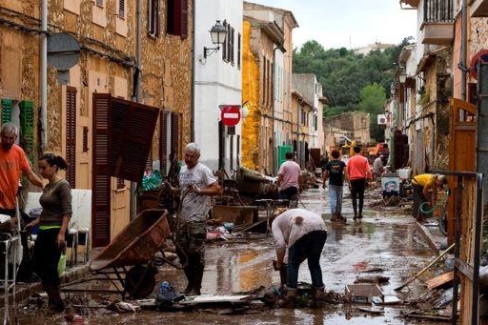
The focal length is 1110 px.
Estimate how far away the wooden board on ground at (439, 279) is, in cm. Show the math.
Edge pixels: (425, 286), (453, 273)
True span ≈ 36.8 cm
Span in pixels = √((453 - 425)² + (286 - 273)²) = 31 px
Depth = focal length · true span / span in pixels = 1110 · 36.8 / 31 = 1317.7 cm
